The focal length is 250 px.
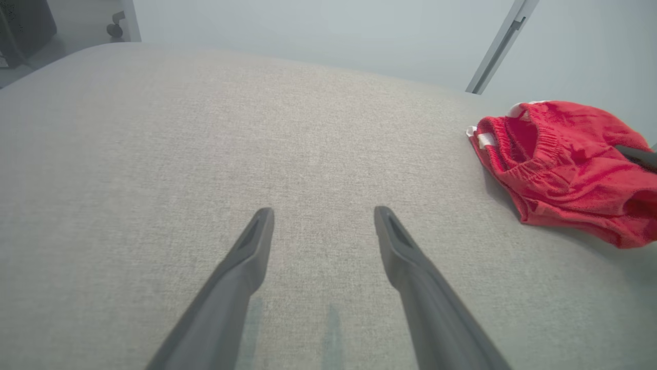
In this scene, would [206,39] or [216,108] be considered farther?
[206,39]

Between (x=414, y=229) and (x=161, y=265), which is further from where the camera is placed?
(x=414, y=229)

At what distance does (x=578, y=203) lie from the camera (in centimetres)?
21.3

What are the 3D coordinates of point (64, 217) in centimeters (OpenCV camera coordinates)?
(-16.8, 2.4, 15.7)

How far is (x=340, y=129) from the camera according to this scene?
27.0 centimetres

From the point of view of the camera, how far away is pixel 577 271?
0.21 meters

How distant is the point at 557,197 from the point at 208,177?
296 mm

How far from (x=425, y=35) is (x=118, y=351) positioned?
2.654ft

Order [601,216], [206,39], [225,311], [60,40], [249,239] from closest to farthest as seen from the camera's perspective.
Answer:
[225,311] < [249,239] < [601,216] < [206,39] < [60,40]

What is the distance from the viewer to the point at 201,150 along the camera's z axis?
214mm

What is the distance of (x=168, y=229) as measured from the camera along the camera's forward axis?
0.536 ft

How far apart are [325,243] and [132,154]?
167mm

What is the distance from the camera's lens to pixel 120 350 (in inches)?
4.87

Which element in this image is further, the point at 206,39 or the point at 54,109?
the point at 206,39

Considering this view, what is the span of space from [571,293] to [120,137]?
39.3 cm

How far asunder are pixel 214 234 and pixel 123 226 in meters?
0.06

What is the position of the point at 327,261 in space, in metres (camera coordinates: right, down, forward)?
(0.001, 0.055, 0.171)

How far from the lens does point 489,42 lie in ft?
2.27

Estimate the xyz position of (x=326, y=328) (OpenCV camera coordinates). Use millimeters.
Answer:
(0, 88, 148)

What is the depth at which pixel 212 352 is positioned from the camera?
0.06m

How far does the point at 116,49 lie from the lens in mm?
335

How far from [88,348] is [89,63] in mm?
332

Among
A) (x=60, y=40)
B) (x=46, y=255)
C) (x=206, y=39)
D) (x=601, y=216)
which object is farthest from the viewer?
(x=60, y=40)
